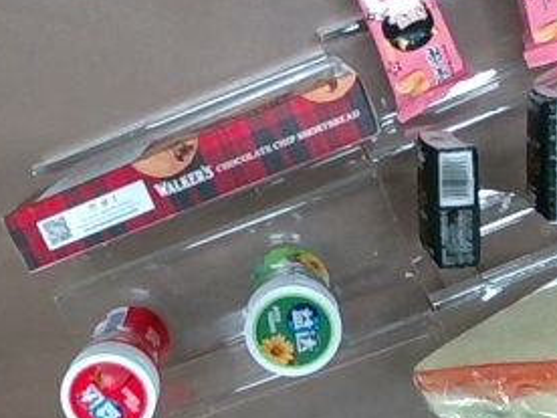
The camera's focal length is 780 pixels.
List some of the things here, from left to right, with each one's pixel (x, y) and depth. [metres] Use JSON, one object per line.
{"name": "clear plastic tray", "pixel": [313, 67], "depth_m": 0.572}
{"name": "red plaid cookie box", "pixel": [329, 116], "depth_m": 0.472}
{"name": "small black box", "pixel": [449, 170], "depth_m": 0.447}

